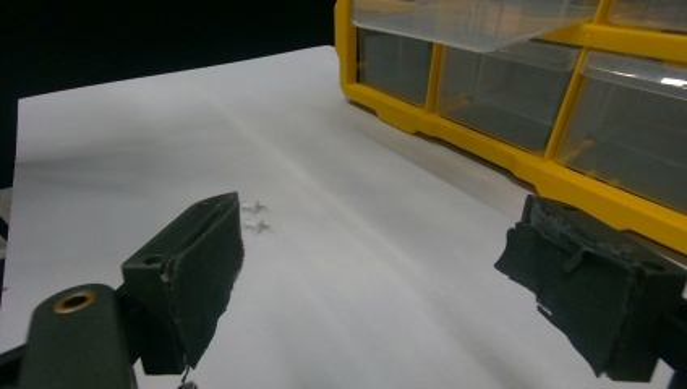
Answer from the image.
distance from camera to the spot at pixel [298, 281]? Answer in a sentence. The depth is 8.2 inches.
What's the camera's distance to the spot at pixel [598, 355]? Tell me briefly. 2.9 inches from the camera.
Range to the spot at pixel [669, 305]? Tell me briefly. Around 2.6 inches.
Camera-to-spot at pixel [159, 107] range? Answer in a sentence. That's 17.5 inches.
